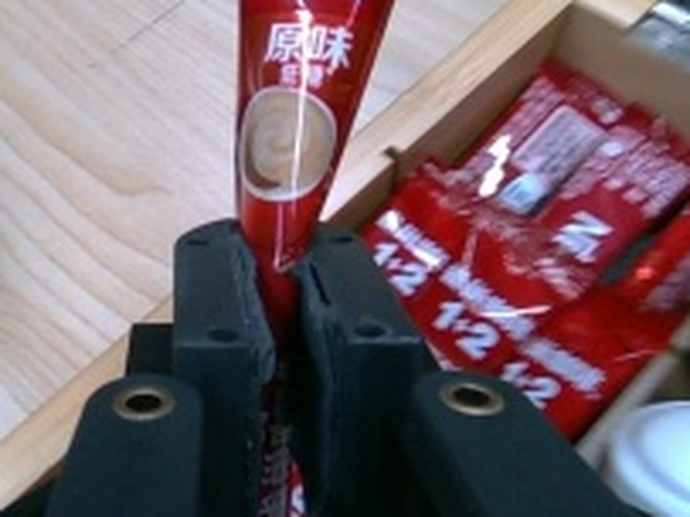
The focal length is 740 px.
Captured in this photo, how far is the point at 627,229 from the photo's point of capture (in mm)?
192

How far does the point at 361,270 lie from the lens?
0.307 feet

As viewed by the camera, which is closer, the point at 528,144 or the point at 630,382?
the point at 630,382

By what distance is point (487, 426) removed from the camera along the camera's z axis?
0.071 metres

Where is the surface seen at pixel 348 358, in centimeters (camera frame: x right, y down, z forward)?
(0.0, 1.0, 7.8)

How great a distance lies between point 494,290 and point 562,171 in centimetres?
5.0

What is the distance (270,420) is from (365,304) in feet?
0.066

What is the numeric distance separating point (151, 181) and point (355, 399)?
19.7cm

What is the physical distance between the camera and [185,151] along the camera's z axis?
0.265 m

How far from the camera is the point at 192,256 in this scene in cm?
9.4

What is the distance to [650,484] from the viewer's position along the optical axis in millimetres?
146

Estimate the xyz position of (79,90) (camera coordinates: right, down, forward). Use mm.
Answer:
(-106, -68, 281)

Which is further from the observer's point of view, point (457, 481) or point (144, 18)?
point (144, 18)

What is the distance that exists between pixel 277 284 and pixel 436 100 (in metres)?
0.099

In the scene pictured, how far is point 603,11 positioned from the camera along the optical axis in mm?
197

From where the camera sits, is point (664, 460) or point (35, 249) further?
point (35, 249)

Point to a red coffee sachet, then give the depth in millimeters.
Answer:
[317,39], 87 millimeters

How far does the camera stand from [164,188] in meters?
0.257
